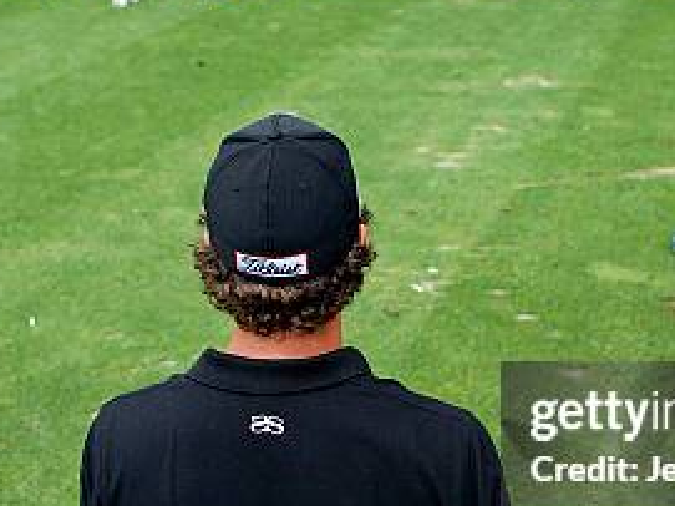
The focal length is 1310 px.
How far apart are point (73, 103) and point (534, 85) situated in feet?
14.5

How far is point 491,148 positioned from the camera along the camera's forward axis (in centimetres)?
1059

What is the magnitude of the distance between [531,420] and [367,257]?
4.19 metres

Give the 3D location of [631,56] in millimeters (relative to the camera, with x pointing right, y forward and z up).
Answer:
(3021, 13390, 2021)

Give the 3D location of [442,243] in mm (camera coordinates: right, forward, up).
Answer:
(693, 8638, 66)

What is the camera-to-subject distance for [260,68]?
13.5 meters

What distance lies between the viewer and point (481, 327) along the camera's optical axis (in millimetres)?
7355

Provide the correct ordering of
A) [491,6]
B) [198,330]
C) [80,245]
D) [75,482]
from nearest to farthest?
1. [75,482]
2. [198,330]
3. [80,245]
4. [491,6]

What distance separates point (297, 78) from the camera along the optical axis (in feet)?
42.6

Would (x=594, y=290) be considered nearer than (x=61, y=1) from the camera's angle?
Yes

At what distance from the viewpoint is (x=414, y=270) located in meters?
8.20

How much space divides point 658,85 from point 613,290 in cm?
493

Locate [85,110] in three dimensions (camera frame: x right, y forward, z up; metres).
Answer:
(-2.36, 12.31, 1.33)

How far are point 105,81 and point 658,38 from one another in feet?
19.4

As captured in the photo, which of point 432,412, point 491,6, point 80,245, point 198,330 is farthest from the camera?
point 491,6

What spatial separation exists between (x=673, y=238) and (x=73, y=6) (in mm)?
11243

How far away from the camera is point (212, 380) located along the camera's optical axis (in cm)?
234

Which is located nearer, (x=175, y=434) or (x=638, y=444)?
(x=175, y=434)

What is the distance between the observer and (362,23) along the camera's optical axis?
50.8 feet

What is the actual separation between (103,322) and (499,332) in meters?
2.34

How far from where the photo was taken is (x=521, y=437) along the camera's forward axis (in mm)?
6336

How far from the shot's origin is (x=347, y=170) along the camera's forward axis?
2469 millimetres

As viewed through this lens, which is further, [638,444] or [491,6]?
[491,6]
